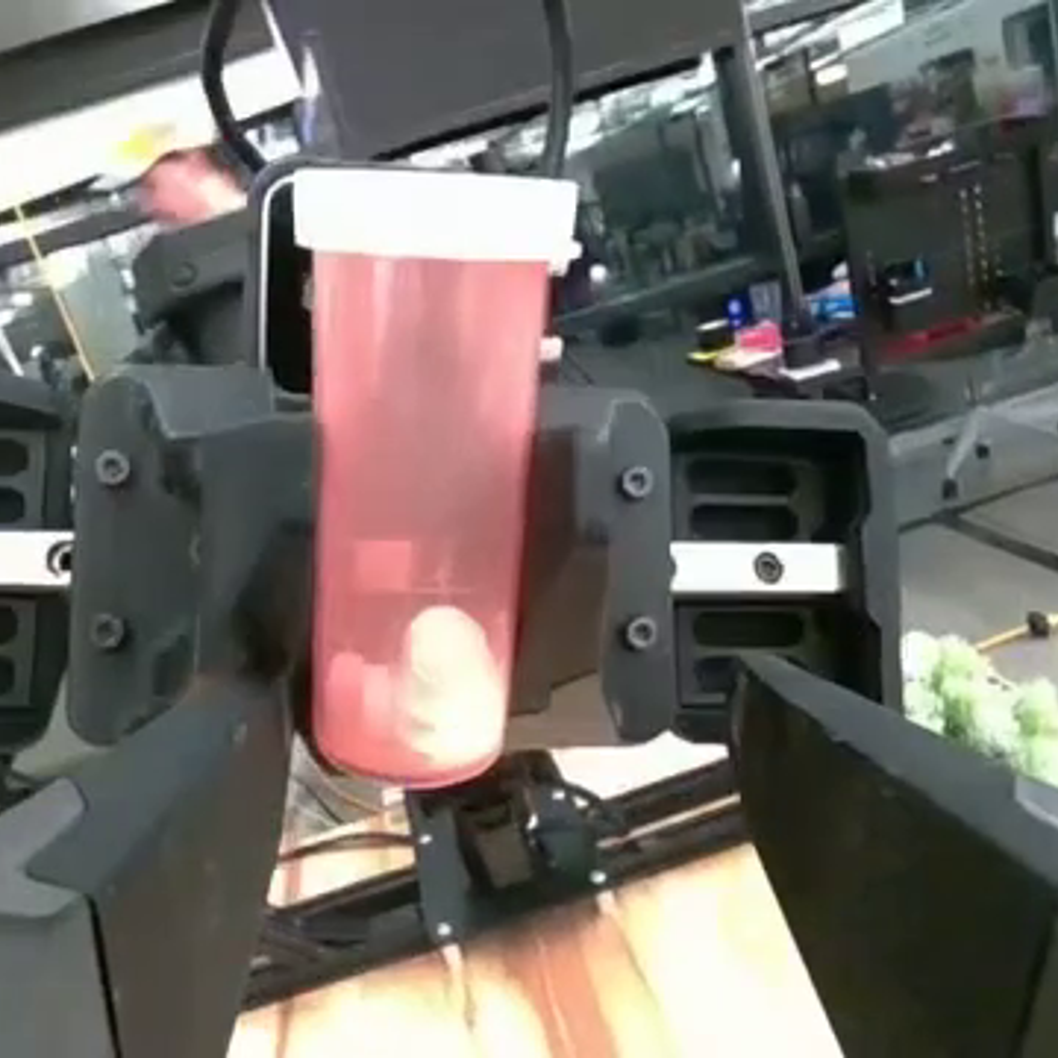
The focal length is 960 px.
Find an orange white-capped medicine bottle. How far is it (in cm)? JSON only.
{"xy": [412, 474], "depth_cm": 9.9}
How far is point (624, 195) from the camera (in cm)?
346.7
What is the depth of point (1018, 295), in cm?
206.0
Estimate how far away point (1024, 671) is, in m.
2.125
